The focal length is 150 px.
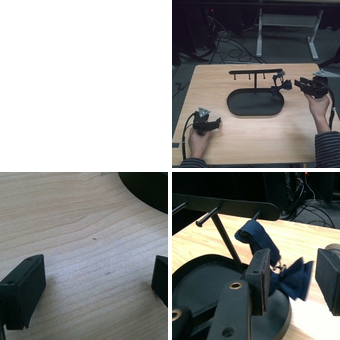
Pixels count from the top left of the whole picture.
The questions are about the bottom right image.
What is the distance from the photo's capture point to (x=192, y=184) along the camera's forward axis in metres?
1.245

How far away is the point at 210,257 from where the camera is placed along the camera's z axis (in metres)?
0.414

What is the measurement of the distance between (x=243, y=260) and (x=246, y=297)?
1.133ft

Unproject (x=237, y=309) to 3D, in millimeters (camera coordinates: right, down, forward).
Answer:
(-6, 19, 57)

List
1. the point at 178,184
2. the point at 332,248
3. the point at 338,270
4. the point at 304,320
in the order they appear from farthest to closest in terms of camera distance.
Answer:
1. the point at 178,184
2. the point at 332,248
3. the point at 304,320
4. the point at 338,270

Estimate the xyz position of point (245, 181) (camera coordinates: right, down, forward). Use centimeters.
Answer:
(-9.2, -71.6, 149.0)

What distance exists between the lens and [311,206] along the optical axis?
5.675 ft

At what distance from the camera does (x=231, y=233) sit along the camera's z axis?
1.695ft

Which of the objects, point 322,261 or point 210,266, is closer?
point 322,261

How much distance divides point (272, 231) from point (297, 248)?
11.3cm

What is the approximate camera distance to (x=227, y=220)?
590 mm

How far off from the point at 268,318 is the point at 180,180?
1.238 metres

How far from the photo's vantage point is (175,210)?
0.240 meters

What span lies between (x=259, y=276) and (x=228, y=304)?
0.77 inches

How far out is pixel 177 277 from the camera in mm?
399

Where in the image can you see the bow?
[294,279]

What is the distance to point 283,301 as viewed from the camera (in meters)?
0.283

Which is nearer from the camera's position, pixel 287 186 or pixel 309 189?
pixel 287 186
